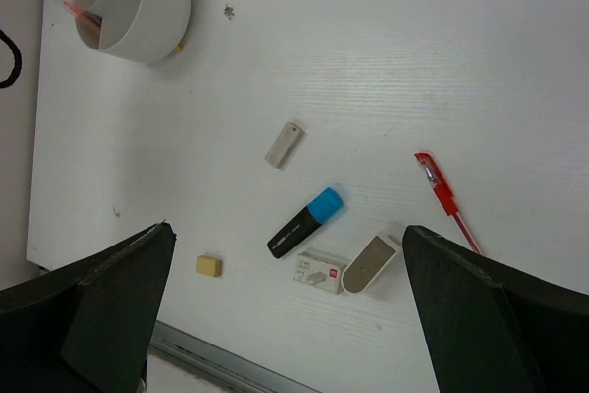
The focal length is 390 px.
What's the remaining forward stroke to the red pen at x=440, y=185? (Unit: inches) 5.9 inches
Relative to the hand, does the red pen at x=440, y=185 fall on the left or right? right
